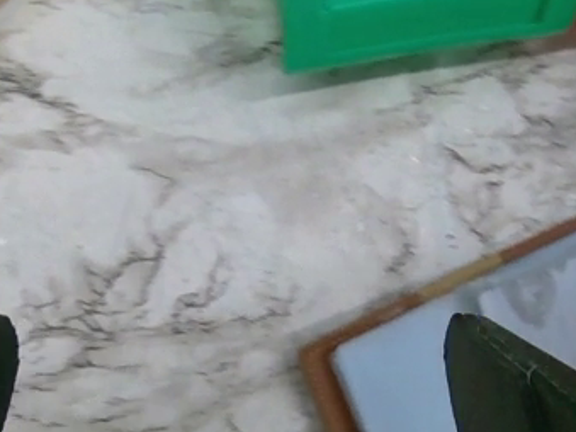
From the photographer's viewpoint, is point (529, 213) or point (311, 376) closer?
point (311, 376)

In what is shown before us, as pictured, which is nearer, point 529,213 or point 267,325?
point 267,325

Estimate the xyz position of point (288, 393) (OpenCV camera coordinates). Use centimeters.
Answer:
(0.0, 7.2, 29.5)

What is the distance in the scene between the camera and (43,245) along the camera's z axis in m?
0.278

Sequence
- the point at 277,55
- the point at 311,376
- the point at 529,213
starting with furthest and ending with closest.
the point at 529,213 > the point at 277,55 > the point at 311,376

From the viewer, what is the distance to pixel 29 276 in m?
0.276

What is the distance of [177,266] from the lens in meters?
0.289

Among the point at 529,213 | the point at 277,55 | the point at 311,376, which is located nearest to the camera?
the point at 311,376

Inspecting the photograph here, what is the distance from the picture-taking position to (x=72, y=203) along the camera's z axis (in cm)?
28.1

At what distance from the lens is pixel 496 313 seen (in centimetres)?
30.5

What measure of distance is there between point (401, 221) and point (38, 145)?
15.0 centimetres

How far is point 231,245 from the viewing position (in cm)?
29.4

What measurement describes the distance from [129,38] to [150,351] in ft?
0.404

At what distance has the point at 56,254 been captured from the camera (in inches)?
10.98

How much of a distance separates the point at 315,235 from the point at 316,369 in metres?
0.055

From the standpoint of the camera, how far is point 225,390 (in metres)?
0.289

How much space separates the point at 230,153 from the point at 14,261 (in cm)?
9.3

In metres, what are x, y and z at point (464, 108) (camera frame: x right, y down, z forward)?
(0.076, -0.046, 0.321)

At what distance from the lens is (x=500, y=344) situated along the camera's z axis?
0.123 meters

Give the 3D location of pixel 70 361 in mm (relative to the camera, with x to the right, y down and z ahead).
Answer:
(-83, 56, 277)

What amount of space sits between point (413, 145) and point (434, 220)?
33 millimetres
